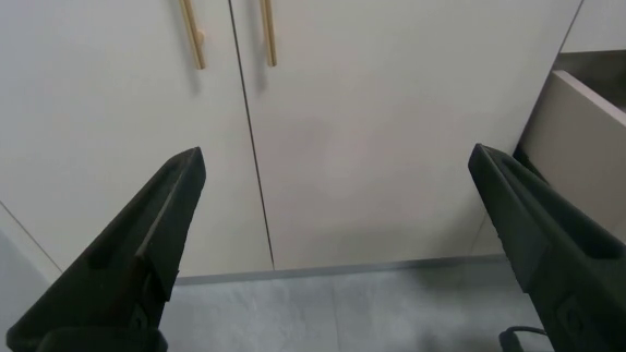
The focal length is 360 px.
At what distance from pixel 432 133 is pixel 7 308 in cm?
63.4

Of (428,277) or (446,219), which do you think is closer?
(446,219)

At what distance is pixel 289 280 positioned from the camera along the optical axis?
0.746 metres

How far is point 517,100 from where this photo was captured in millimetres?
435

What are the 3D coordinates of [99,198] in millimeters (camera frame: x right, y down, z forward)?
(-279, 30, 461)

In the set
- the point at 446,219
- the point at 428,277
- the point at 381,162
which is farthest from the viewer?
the point at 428,277

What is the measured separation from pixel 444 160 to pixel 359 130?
0.139 meters

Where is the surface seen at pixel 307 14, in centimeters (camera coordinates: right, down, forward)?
(-0.6, -15.6, 34.0)

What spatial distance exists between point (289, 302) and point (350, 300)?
123mm

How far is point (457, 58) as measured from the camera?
15.26 inches

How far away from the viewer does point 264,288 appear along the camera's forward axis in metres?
0.736

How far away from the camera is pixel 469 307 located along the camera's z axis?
71.0cm

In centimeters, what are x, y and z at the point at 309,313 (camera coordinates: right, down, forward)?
(-0.8, 27.1, 70.3)

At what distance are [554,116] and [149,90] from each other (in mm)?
478

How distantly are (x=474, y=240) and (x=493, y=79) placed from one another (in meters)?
0.323

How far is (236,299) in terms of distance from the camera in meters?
0.721

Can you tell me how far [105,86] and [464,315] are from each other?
0.717 m

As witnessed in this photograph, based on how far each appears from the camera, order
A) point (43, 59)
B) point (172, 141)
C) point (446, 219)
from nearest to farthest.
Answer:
point (43, 59)
point (172, 141)
point (446, 219)

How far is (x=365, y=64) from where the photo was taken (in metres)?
0.380

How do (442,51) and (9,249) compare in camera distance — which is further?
(9,249)

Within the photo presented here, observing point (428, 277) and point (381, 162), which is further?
point (428, 277)

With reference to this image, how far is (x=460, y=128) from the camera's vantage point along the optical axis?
1.485 feet

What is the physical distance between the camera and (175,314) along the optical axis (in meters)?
0.705
